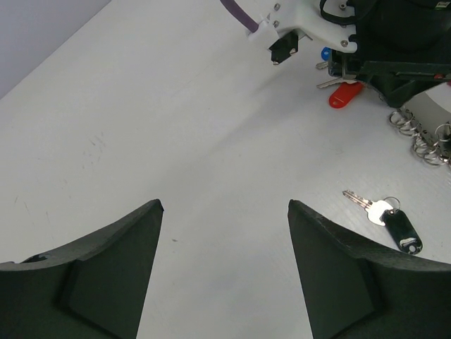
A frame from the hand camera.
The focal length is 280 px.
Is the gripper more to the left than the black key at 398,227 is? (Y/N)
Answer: Y
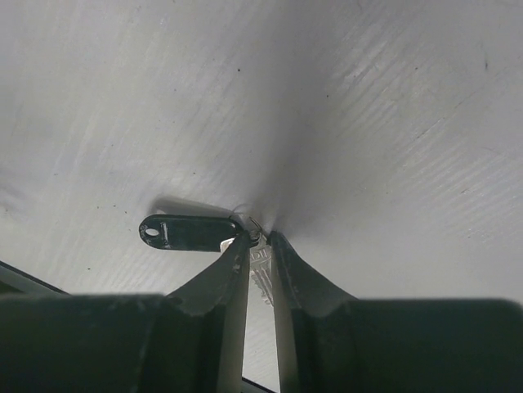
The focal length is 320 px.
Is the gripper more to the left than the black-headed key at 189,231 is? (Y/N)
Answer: N
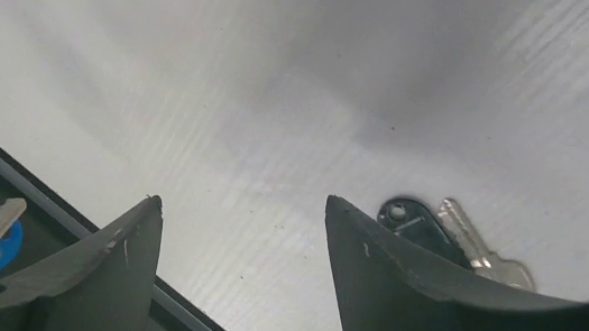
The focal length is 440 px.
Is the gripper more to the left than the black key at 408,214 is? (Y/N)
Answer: Y
